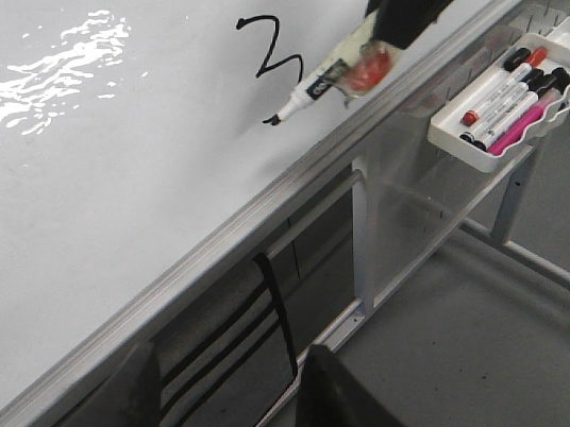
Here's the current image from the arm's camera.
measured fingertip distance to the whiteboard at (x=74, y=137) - 233 millimeters
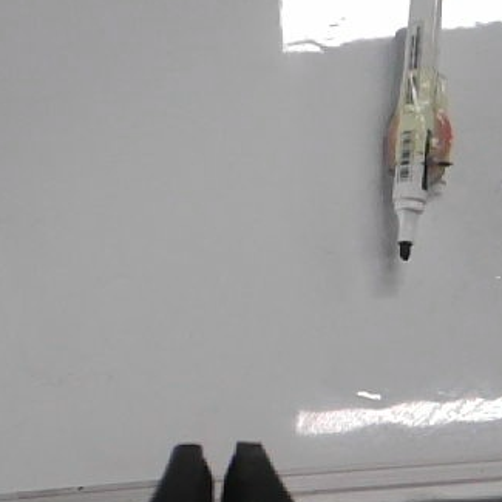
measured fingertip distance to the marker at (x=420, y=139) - 258 millimeters
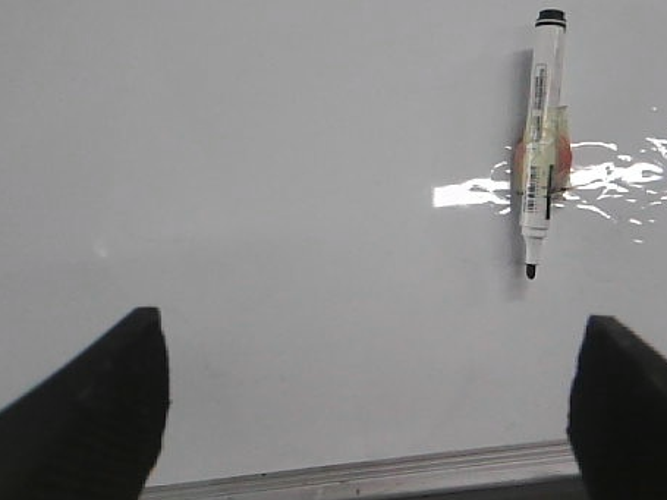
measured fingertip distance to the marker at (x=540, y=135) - 265 millimeters
